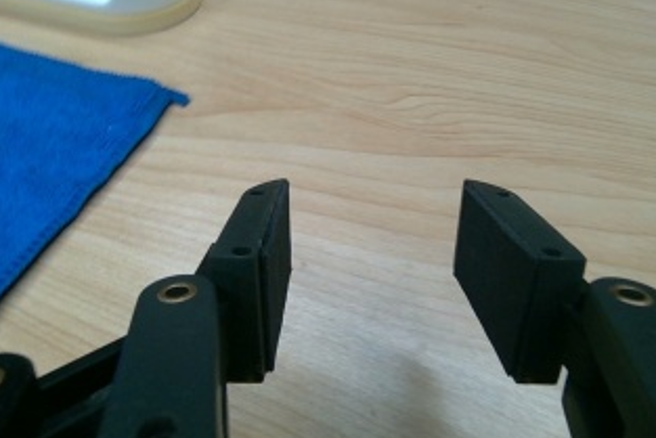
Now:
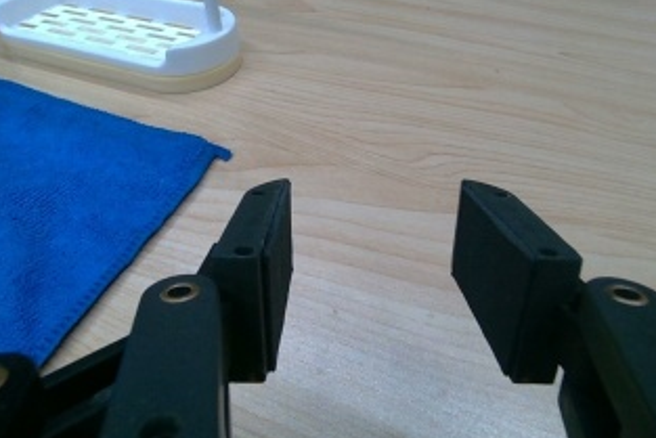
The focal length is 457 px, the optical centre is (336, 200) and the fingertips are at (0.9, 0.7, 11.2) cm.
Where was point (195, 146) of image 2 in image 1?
[148, 91]
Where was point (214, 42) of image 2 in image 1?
out of view
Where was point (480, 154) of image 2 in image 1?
[462, 94]
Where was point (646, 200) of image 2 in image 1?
[637, 138]
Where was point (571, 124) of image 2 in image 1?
[558, 62]
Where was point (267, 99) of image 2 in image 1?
[229, 40]
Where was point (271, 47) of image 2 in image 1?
out of view
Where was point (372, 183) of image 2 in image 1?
[344, 127]
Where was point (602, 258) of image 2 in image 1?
[592, 200]
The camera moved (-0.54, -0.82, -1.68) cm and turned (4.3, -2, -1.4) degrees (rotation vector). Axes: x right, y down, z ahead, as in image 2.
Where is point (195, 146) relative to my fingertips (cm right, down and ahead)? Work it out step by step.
Same point in image 1: (148, 91)
Lens distortion: small
Without the rotation = (148, 91) rotated by (-4.3, 2, 1.4) degrees = (171, 124)
Parallax in x = 171 - 195 = -24 px
Pixels from centre = 171 - 336 = -165 px
Depth = (focal length · move right - pixels from centre · move ahead) / parallax = (457 · (-0.54) - (-165) · (-1.68)) / (-24) = (-246.78 - 277.2) / (-24) = -523.98 / (-24) = 21.8 cm
Right of the camera = (x - centre x) · depth / focal length = (195 - 336) · 21.8 / 457 = -6.7 cm
Down from the camera = (y - centre y) · depth / focal length = (146 - 200) · 21.8 / 457 = -2.6 cm
From the fingertips = (right, down, depth) - fingertips = (-6.7, -2.6, 21.8) - (0.9, 0.7, 11.2) = (-7.6, -3.3, 10.6) cm
Between the fingers? no
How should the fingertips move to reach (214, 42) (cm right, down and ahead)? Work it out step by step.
Same point in image 1: out of view, so can't triangulate
Depth by eye ≈ 24.8 cm
Right of the camera = (x - centre x) · depth / focal length = (214 - 336) · 24.8 / 457 = -6.6 cm
Down from the camera = (y - centre y) · depth / focal length = (42 - 200) · 24.8 / 457 = -8.6 cm
From the fingertips = (right, down, depth) - fingertips = (-6.6, -8.6, 24.8) - (0.9, 0.7, 11.2) = (-7.5, -9.3, 13.6) cm
Between the fingers? no
